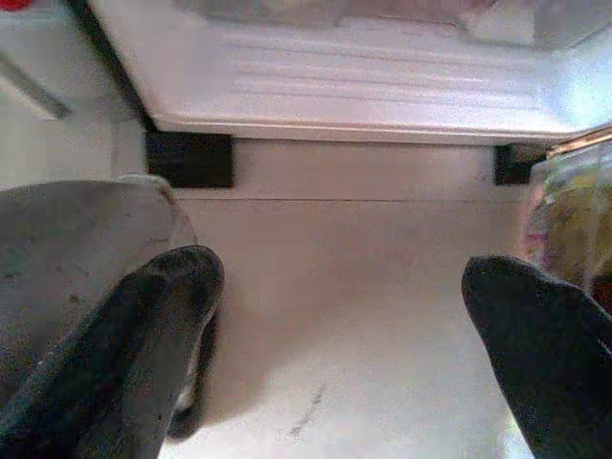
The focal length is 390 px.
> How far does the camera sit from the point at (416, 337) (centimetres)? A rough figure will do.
Approx. 54 centimetres
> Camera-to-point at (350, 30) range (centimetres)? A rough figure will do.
Approx. 42 centimetres
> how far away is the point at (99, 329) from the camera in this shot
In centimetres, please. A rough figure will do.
Approx. 6 centimetres
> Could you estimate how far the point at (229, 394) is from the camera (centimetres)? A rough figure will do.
Approx. 49 centimetres
